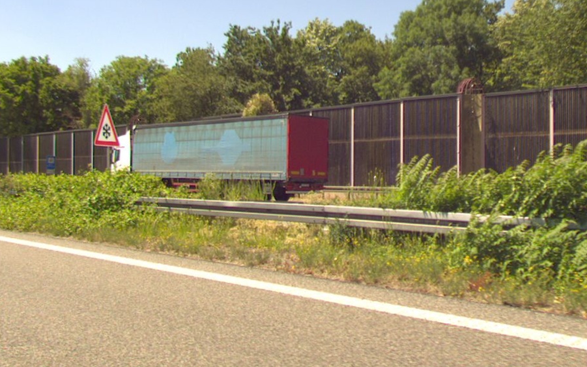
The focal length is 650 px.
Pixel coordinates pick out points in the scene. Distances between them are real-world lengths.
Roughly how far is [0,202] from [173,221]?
738 cm

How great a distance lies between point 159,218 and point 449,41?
1642 inches

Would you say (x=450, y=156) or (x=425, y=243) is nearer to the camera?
(x=425, y=243)

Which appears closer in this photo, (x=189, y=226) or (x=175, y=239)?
(x=175, y=239)

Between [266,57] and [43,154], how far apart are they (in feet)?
107

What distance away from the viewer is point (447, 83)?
49461 millimetres

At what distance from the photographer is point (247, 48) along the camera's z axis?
159 ft

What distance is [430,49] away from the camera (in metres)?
52.9

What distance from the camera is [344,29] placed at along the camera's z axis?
73114mm

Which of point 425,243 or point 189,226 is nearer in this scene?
point 425,243

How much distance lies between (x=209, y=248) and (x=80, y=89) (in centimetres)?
6236

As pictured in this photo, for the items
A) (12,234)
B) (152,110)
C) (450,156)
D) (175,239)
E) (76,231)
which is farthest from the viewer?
(152,110)

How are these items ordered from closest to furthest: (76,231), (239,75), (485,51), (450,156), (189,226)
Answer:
(189,226) < (76,231) < (450,156) < (239,75) < (485,51)

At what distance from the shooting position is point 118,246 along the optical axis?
1237 centimetres

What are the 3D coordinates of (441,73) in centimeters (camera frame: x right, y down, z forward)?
(1202, -866, 5150)

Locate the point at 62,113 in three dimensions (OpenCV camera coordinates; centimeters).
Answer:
(-2447, -741, 7261)

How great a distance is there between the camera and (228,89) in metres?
48.2

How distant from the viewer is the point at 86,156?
204 feet

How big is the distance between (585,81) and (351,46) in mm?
42853

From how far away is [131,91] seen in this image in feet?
207

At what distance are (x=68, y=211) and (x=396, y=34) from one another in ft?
148

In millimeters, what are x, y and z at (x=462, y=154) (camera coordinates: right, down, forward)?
(8377, -1360, 31499)

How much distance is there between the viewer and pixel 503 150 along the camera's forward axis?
31.1 meters
